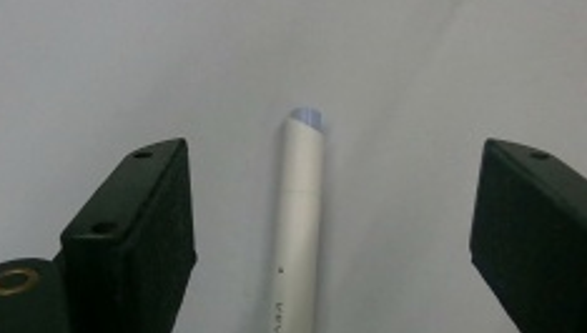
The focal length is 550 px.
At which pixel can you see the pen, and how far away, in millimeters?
(292, 316), 157 millimeters

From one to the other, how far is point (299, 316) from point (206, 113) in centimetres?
7.6

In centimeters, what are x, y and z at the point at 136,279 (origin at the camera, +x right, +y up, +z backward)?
(-2.1, -1.5, -7.4)

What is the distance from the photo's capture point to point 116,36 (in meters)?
0.197

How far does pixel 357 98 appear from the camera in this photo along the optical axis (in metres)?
0.189

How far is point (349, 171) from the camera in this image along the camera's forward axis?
0.181m

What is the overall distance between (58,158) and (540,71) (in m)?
0.168

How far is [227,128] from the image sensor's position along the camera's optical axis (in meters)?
0.186

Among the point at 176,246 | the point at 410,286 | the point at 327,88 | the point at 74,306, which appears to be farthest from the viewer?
the point at 327,88

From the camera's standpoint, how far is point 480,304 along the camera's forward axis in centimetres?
16.8

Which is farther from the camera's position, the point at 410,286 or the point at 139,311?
the point at 410,286

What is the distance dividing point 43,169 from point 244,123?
6.9 centimetres

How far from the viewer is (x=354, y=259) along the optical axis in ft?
0.566

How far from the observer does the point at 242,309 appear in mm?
168

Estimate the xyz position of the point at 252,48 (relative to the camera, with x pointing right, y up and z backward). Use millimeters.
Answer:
(-15, 41, -195)

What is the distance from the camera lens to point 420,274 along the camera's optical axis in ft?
0.561

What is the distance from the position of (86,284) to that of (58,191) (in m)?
0.120

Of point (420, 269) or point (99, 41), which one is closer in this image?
point (420, 269)
